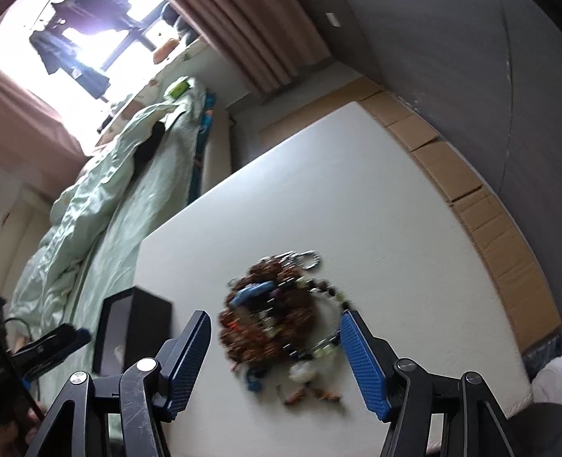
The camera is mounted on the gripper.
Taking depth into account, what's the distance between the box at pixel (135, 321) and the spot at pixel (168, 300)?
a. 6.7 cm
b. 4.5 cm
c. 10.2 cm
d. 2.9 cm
a. 6.7 cm
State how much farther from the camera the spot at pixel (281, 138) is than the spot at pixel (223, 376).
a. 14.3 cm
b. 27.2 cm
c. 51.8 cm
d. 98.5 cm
d. 98.5 cm
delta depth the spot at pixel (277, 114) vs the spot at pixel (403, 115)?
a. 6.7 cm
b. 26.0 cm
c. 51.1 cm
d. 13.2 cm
c. 51.1 cm
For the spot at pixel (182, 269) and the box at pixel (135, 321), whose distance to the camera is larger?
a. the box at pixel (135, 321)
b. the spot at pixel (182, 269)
b. the spot at pixel (182, 269)
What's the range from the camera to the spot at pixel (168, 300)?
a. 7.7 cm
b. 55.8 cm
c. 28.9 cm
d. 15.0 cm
c. 28.9 cm
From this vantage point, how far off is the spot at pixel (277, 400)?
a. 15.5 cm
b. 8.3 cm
a. 15.5 cm
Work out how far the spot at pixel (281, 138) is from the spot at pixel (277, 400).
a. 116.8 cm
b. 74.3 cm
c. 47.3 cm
a. 116.8 cm
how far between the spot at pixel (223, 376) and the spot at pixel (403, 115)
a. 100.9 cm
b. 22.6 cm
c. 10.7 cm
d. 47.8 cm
a. 100.9 cm
